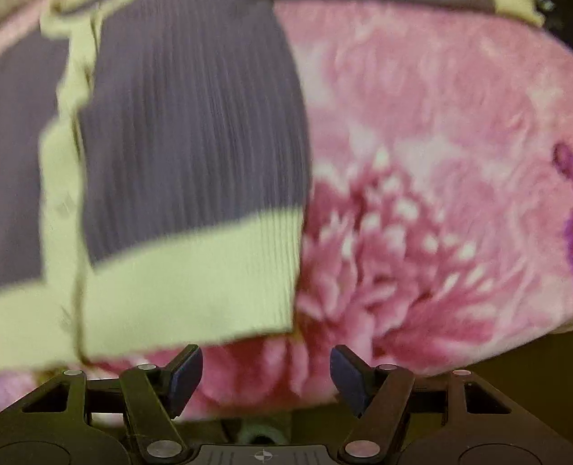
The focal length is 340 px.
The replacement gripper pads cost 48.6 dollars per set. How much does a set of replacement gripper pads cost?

48.6 dollars

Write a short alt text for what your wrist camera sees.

A dark garment with pale yellow trim lies on a pink floral fabric in front of an open black gripper.

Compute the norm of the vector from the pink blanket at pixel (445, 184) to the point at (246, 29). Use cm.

22.4 centimeters

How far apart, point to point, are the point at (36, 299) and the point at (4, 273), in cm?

5.4 centimeters

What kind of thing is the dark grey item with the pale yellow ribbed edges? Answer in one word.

Clothing

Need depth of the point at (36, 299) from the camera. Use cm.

21.3 centimeters

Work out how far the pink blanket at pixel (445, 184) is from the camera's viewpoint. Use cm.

23.1 centimeters

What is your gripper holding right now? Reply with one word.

Nothing

